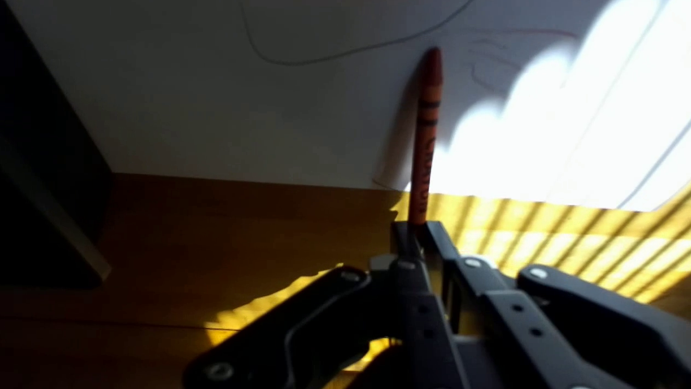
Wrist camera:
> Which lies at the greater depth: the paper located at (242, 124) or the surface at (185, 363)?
The surface at (185, 363)
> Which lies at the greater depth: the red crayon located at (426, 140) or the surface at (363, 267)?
The surface at (363, 267)
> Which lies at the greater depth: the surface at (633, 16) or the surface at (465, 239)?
The surface at (465, 239)
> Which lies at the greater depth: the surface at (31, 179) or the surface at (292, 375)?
The surface at (31, 179)
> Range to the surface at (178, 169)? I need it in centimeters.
Around 17.7 cm
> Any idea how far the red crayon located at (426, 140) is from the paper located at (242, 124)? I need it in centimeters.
Around 7.0 cm
